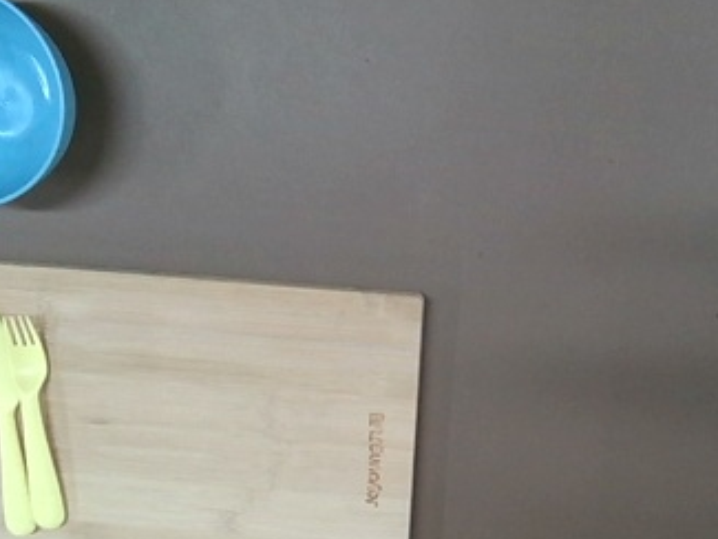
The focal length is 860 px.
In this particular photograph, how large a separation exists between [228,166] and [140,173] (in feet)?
0.200

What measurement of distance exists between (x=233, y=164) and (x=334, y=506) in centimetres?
24.9

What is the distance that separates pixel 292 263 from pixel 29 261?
0.185 metres

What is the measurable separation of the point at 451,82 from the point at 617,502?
31.4 cm

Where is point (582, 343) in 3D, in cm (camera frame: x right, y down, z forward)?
(15.4, 5.1, 57.5)

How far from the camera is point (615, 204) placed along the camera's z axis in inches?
21.92

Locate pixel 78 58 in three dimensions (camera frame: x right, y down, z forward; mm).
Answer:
(-182, -138, 597)

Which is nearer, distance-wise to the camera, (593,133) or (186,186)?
(593,133)

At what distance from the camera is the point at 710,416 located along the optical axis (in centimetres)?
56.8

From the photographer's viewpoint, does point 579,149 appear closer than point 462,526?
Yes

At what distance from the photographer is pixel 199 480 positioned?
0.622 metres

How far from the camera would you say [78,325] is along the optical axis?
61.6cm

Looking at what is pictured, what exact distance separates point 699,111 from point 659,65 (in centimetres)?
4.0

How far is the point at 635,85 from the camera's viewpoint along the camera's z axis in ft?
1.782

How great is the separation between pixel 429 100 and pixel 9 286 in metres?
0.314

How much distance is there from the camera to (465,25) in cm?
55.4

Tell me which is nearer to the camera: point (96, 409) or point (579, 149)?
point (579, 149)

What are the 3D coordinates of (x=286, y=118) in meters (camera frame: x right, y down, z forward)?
(-0.046, -0.099, 0.581)

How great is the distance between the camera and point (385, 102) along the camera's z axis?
570mm

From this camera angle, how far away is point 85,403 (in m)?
0.625

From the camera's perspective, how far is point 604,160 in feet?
1.817
